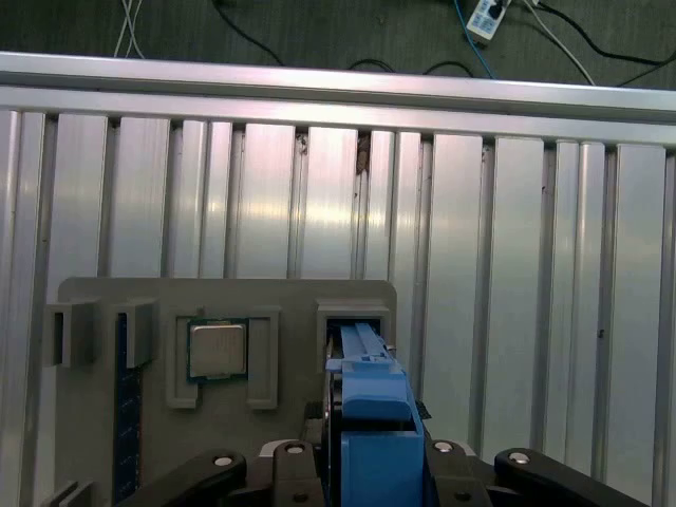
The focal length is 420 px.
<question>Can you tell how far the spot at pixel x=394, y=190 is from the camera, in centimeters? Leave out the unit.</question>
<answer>26.9</answer>
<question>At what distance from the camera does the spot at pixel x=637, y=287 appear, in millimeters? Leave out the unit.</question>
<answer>267</answer>
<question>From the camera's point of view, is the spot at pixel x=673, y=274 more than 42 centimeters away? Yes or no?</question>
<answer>No.</answer>
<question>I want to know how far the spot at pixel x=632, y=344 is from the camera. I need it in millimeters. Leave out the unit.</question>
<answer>266</answer>
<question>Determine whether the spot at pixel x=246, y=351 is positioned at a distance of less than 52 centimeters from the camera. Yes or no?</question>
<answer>Yes.</answer>
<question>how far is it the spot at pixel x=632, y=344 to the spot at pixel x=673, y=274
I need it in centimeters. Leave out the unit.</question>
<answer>5.3</answer>
